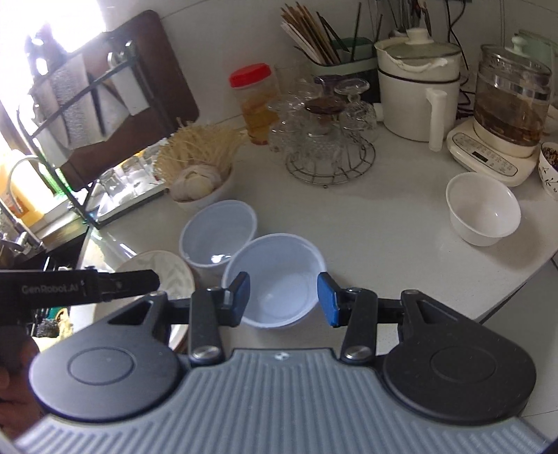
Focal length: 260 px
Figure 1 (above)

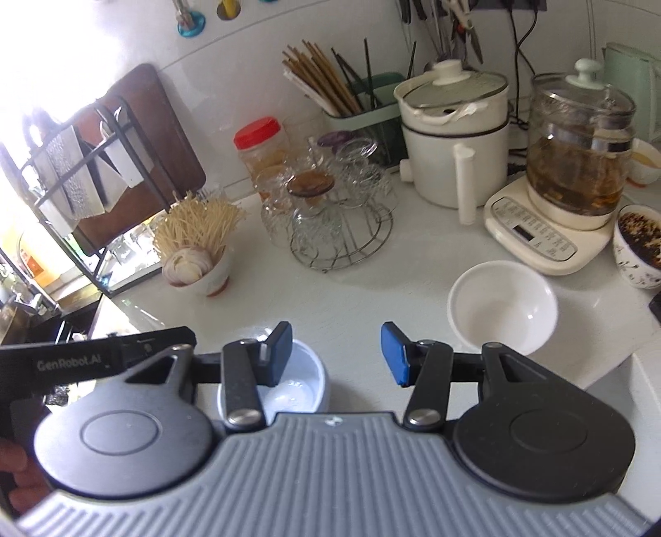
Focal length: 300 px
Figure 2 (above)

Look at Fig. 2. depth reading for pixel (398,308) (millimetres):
365
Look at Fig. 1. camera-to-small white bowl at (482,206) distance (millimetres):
306
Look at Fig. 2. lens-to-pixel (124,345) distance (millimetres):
133
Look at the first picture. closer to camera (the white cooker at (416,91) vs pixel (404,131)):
white cooker at (416,91)
